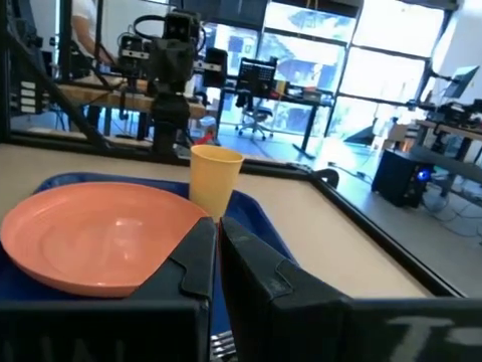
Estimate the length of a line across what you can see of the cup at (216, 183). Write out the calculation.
Actual span ~ 6.8 cm
Endpoints: (190, 175), (232, 189)
Span in the image = sqrt((232 - 190)**2 + (189 - 175)**2) = 44 px
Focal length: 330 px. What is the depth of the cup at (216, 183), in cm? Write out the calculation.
Distance = focal length * actual span / span in the image = 330 * 6.8 / 44 = 51.0 cm
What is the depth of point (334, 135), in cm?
521.5
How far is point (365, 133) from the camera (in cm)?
510.6
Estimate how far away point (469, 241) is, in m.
3.102
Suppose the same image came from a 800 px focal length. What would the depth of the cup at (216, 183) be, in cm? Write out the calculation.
Distance = focal length * actual span / span in the image = 800 * 6.8 / 44 = 123.6 cm
